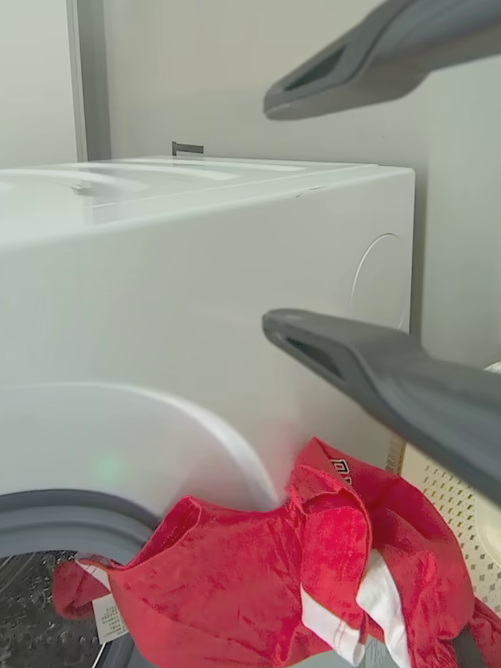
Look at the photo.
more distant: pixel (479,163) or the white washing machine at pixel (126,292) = pixel (479,163)
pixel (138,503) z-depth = 0.306 meters
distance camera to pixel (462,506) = 0.453 meters
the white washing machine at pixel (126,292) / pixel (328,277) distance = 0.158 meters
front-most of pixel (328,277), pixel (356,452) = pixel (328,277)
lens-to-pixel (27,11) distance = 0.648 meters
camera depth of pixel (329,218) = 0.334 meters
